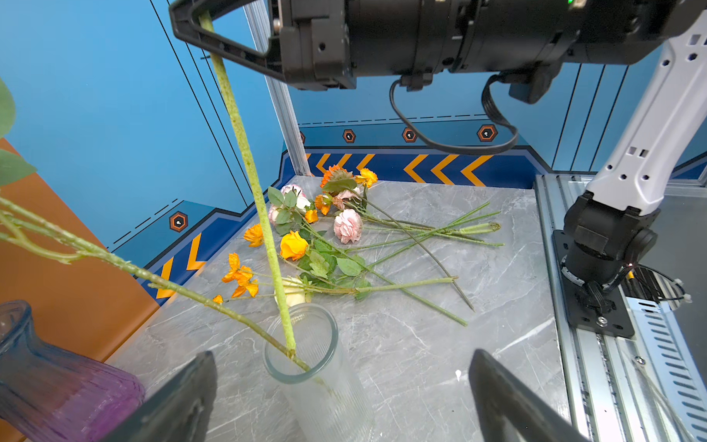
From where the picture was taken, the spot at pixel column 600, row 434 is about twelve inches away.
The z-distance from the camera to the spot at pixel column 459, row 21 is five inches.
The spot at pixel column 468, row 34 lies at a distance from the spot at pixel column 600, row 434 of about seventeen inches.
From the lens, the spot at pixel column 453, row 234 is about twenty-two inches away.
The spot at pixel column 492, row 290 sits eighteen inches from the camera.
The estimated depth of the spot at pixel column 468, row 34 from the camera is five inches.
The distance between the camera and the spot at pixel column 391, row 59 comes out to five inches.
